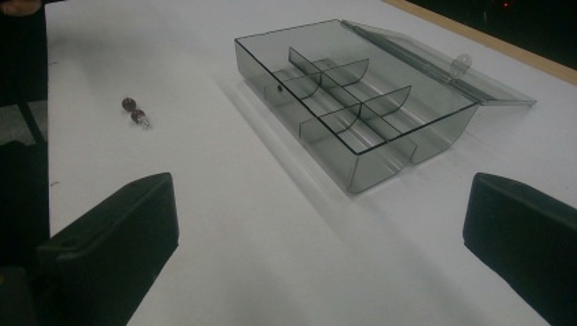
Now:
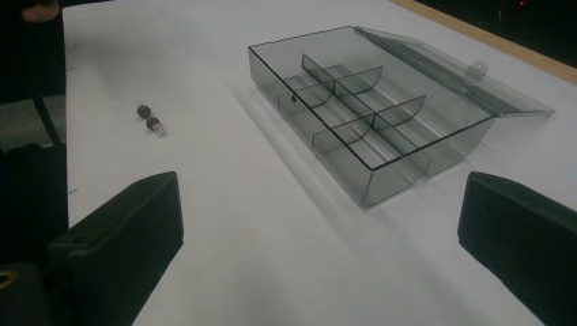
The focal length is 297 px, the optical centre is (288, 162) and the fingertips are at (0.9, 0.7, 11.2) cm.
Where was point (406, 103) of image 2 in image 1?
[391, 94]
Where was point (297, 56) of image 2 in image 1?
[284, 49]
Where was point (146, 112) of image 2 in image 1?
[131, 105]
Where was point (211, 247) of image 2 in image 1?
[196, 237]
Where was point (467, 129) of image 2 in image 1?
[450, 116]
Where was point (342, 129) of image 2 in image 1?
[329, 119]
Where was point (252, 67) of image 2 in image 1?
[239, 59]
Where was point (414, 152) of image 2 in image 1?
[398, 138]
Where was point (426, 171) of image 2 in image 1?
[412, 159]
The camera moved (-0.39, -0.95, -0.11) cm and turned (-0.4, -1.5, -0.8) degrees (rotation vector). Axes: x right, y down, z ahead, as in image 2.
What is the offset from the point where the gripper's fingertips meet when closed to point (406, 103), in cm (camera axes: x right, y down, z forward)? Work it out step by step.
Same point in image 1: (391, 94)
Lens distortion: small, but the shift is too small to rely on once the turn is undone
Estimated depth ~ 26.7 cm
Right of the camera = (x - centre x) * depth / focal length = (406 - 288) * 26.7 / 297 = 10.6 cm
Down from the camera = (y - centre y) * depth / focal length = (103 - 162) * 26.7 / 297 = -5.3 cm
From the fingertips = (right, down, depth) - fingertips = (10.6, -5.3, 26.7) - (0.9, 0.7, 11.2) = (9.7, -6.0, 15.5) cm
Is that point where the fingertips would close? no
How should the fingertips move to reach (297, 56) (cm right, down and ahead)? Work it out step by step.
Same point in image 1: (284, 49)
Lens distortion: small
With the camera's turn undone = (284, 49) rotated by (0.4, 1.5, 0.8) degrees = (293, 47)
Disparity in y = 47 - 56 = -9 px, too small to triangulate
Estimated depth ~ 31.3 cm
Right of the camera = (x - centre x) * depth / focal length = (297 - 288) * 31.3 / 297 = 0.9 cm
Down from the camera = (y - centre y) * depth / focal length = (56 - 162) * 31.3 / 297 = -11.2 cm
From the fingertips = (right, down, depth) - fingertips = (0.9, -11.2, 31.3) - (0.9, 0.7, 11.2) = (0.0, -11.9, 20.1) cm
Is that point where the fingertips would close? no
